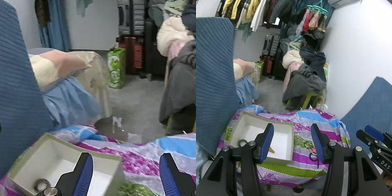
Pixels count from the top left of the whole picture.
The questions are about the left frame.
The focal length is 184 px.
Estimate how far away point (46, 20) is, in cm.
165.6
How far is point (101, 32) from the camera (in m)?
2.39
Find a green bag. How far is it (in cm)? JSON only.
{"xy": [116, 68], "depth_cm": 163.1}
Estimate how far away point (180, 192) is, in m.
0.08
